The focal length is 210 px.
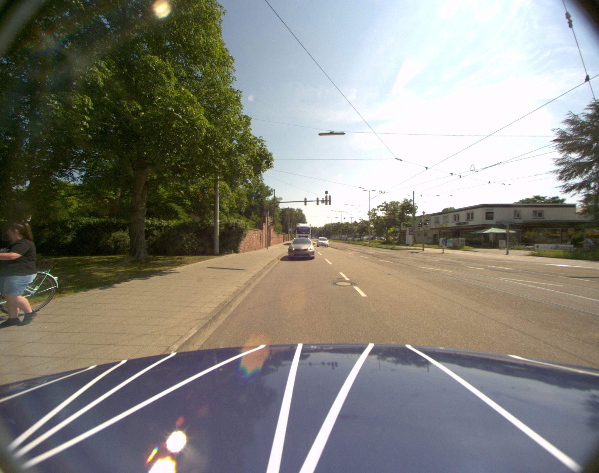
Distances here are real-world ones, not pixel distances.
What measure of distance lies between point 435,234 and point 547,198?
2192 centimetres

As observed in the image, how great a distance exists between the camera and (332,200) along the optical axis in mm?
23141

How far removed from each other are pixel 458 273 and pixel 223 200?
625 inches

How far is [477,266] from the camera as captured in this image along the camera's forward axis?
12.2 m

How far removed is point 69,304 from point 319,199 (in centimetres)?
2098

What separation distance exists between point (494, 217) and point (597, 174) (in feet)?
42.6

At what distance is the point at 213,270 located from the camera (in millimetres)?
9130

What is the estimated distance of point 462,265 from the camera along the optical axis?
1279cm

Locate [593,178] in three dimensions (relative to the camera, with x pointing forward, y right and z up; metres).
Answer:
(24.98, 34.80, 7.21)

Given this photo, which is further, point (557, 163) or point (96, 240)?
point (557, 163)

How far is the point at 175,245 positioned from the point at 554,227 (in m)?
46.9

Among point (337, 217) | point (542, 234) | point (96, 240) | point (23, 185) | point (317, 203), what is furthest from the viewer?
point (337, 217)

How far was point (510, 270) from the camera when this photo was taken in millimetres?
10794

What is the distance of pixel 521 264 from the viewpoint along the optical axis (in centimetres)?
1333

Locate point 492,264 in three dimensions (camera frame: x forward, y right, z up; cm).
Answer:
(1320, 1201, -159)

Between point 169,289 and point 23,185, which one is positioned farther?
point 23,185

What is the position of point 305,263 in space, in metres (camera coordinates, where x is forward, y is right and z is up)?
(12.72, 0.30, -1.51)

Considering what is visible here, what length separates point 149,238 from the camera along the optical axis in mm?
14710

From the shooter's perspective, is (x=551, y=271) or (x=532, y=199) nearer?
(x=551, y=271)

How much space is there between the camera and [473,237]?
38058 millimetres

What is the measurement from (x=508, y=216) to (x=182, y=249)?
45475 millimetres

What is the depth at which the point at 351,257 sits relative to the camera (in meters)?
17.1

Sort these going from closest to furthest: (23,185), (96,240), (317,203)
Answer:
(23,185)
(96,240)
(317,203)
